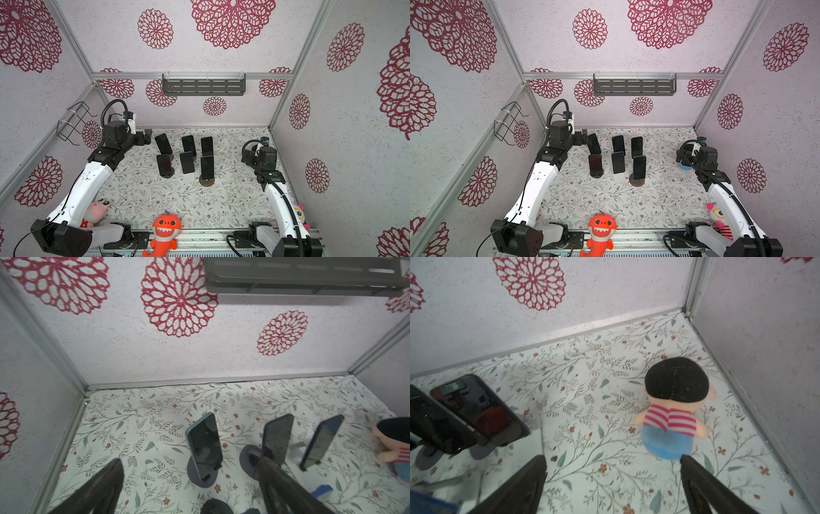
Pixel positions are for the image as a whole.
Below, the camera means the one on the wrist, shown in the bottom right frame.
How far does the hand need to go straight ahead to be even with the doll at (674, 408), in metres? 0.133 m along the approach axis.
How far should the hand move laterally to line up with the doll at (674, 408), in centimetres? Roughly 10.4 cm to the right for the doll at (674, 408).
